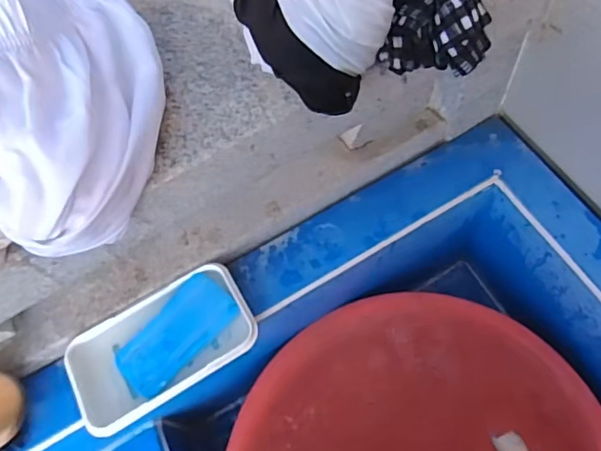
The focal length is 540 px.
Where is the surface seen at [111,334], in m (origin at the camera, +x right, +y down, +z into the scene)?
(-0.162, 0.093, 0.484)

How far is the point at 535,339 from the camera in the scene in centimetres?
54.3

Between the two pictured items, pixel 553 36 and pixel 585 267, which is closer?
pixel 553 36

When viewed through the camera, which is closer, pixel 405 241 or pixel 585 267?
pixel 585 267

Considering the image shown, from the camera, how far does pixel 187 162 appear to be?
1.124ft

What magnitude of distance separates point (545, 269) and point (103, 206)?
1.375ft

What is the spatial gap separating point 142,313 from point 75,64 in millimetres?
245

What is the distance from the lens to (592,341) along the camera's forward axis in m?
0.511

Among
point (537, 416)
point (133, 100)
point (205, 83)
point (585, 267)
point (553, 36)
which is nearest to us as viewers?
point (133, 100)

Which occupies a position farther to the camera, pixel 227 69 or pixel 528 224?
pixel 528 224

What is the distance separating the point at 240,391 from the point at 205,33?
1.199ft

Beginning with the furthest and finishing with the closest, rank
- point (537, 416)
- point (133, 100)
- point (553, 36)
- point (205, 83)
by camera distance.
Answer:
1. point (537, 416)
2. point (553, 36)
3. point (205, 83)
4. point (133, 100)

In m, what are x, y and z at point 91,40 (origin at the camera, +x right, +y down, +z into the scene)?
(-0.130, -0.116, 0.339)

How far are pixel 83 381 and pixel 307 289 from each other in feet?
0.654

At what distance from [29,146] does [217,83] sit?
0.132 m

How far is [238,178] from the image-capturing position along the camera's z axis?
0.379 m

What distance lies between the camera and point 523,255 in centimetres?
54.6

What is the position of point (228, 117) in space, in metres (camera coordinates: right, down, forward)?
(-0.047, -0.071, 0.352)

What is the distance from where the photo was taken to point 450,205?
51.0 centimetres

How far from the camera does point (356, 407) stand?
1.821ft

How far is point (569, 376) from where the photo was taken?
525 mm

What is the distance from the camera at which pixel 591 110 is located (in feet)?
1.414

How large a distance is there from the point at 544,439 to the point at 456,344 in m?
0.116
